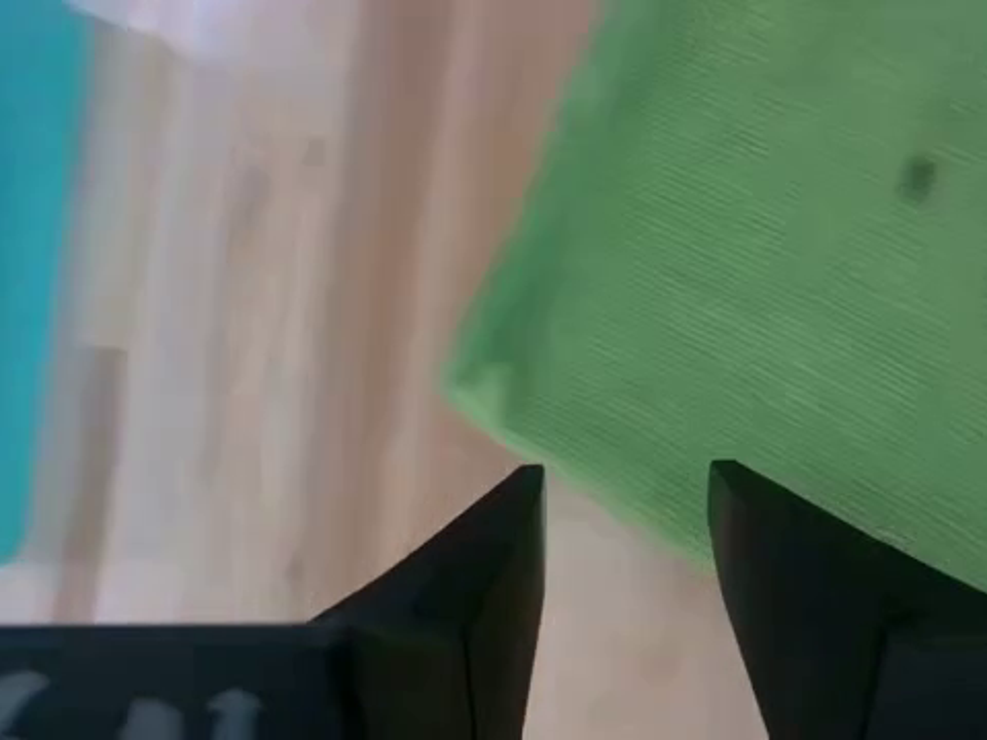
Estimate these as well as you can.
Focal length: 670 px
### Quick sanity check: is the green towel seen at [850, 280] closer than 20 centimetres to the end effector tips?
Yes.

